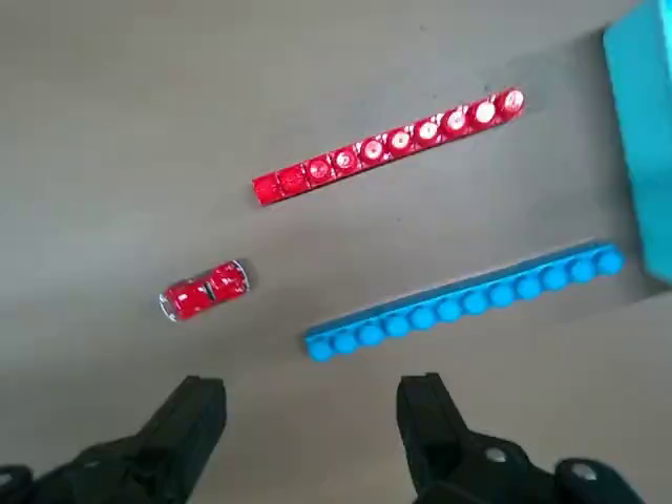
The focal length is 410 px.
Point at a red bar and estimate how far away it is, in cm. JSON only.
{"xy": [460, 121], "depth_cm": 43.5}
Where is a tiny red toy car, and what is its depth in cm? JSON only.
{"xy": [225, 282], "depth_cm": 48.9}
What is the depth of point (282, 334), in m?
0.533
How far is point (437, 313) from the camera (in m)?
0.457
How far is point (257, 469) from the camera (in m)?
0.570
